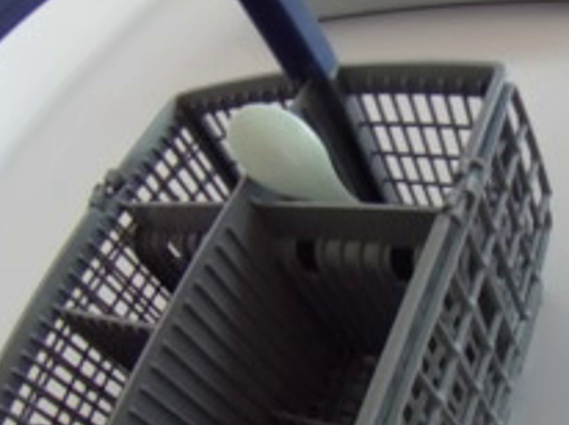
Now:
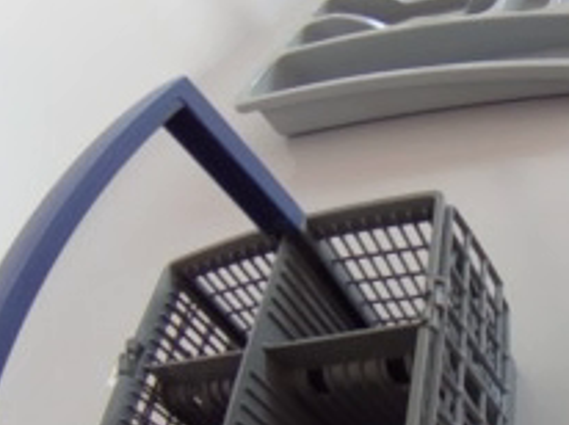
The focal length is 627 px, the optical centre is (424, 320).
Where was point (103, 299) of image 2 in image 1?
[69, 185]
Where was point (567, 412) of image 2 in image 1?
out of view
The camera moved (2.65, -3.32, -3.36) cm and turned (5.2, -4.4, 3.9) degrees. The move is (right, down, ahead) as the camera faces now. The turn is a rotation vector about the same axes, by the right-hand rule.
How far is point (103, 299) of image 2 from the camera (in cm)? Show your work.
Match in image 1: (69, 185)
Lens distortion: too large to triangulate
Estimated depth ≈ 54.3 cm
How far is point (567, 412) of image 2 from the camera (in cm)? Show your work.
Match in image 1: out of view, so can't triangulate
Estimated depth ≈ 29.8 cm
